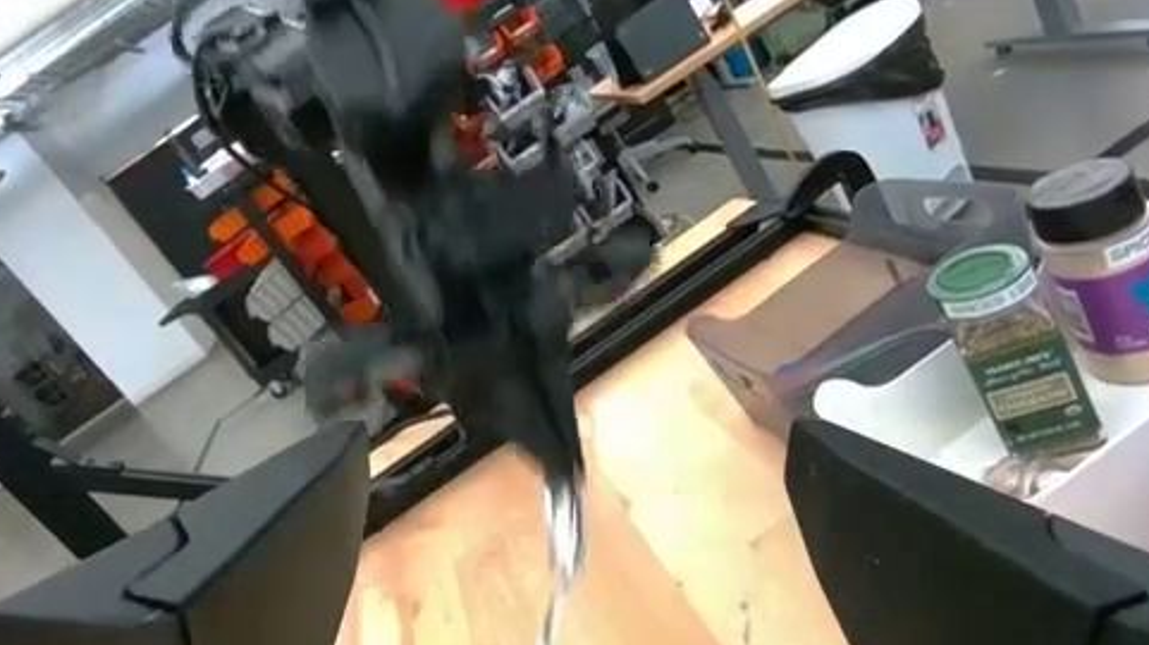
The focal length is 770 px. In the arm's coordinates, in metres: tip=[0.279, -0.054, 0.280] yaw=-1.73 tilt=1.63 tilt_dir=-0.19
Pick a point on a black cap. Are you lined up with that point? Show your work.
Black cap: pixel (1083, 197)
Going straight down, the gripper lands: below the picture
Gap right in the picture ≈ 0.222 m
Gap up in the picture ≈ 0.266 m
Picture right, in the arm's axes = (cos(yaw), sin(yaw)) = (cos(-1.73), sin(-1.73)) = (-0.159, -0.987)
Picture up, in the arm's axes = (-sin(yaw), cos(yaw)) = (0.987, -0.159)
Move = gap right * picture right + gap up * picture up = 0.222 * (-0.159, -0.987) + 0.266 * (0.987, -0.159) = (0.227, -0.261) m
Target = tip + move = (0.279, -0.054) + (0.227, -0.261) = (0.506, -0.315) m
Length of the move = sqrt(0.227^2 + (-0.261)^2) = 0.346 m
Lined up (within 0.02 m)? 0.346 >= 0.02, so no
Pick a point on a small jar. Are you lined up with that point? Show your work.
Small jar: pixel (1114, 297)
Going straight down, the gripper lands: below the picture
Gap right in the picture ≈ 0.215 m
Gap up in the picture ≈ 0.263 m
Picture right, in the arm's axes = (cos(yaw), sin(yaw)) = (cos(-1.73), sin(-1.73)) = (-0.159, -0.987)
Picture up, in the arm's axes = (-sin(yaw), cos(yaw)) = (0.987, -0.159)
Move = gap right * picture right + gap up * picture up = 0.215 * (-0.159, -0.987) + 0.263 * (0.987, -0.159) = (0.225, -0.254) m
Target = tip + move = (0.279, -0.054) + (0.225, -0.254) = (0.504, -0.308) m
Length of the move = sqrt(0.225^2 + (-0.254)^2) = 0.339 m
Lined up (within 0.02 m)? 0.339 >= 0.02, so no
